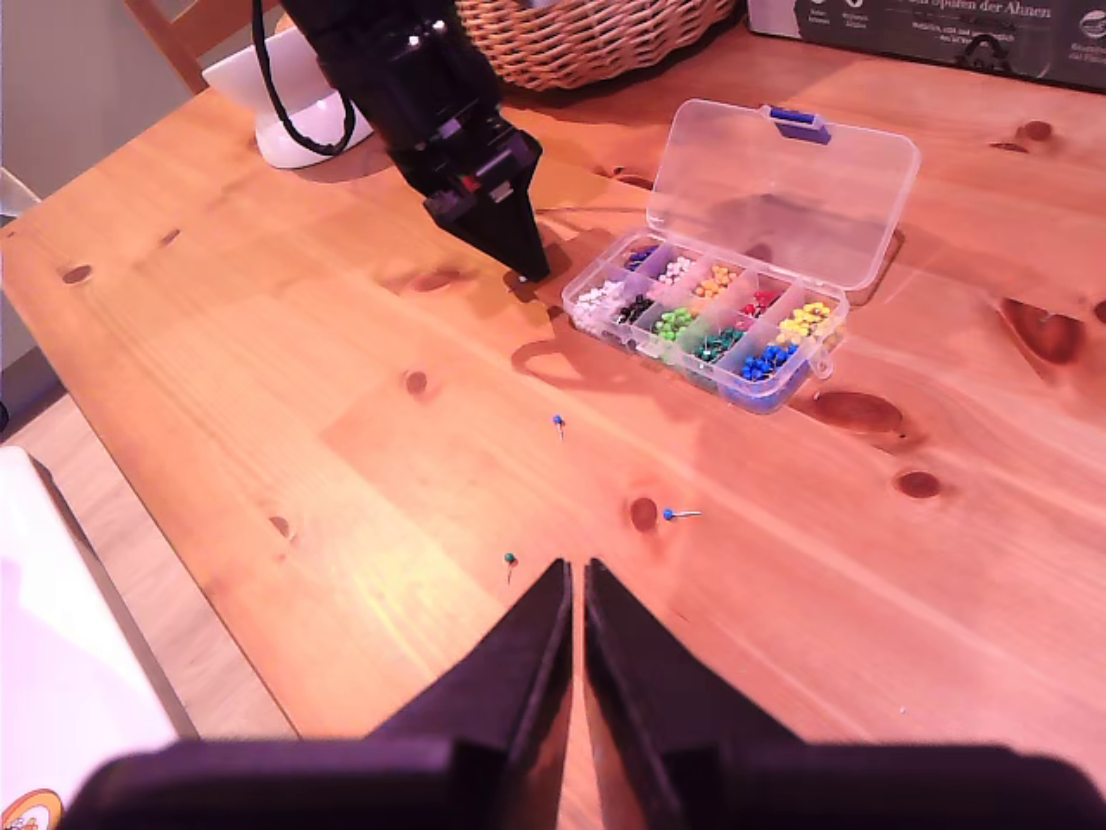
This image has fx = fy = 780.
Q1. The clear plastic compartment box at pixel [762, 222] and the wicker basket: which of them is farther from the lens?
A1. The wicker basket

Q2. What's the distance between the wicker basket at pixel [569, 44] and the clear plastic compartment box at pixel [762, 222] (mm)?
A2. 205 millimeters

